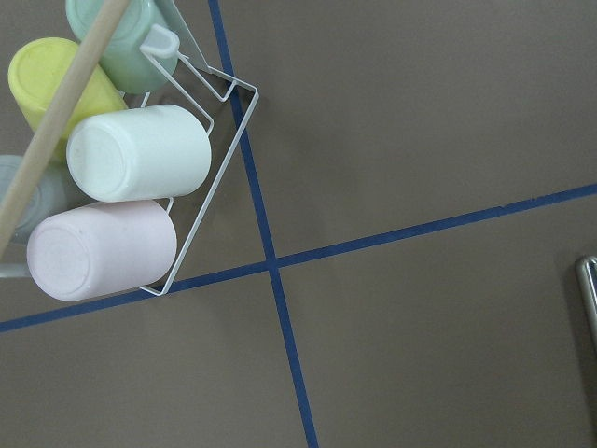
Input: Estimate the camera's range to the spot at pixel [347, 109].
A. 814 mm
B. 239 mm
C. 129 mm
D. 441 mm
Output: D.
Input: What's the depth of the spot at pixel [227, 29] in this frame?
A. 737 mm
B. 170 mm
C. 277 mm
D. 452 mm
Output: D.
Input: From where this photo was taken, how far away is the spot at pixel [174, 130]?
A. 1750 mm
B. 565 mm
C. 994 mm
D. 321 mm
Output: D.
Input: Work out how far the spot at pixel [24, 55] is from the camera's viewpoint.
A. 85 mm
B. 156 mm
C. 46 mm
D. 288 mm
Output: D.
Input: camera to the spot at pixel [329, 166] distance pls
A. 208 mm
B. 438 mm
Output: B.
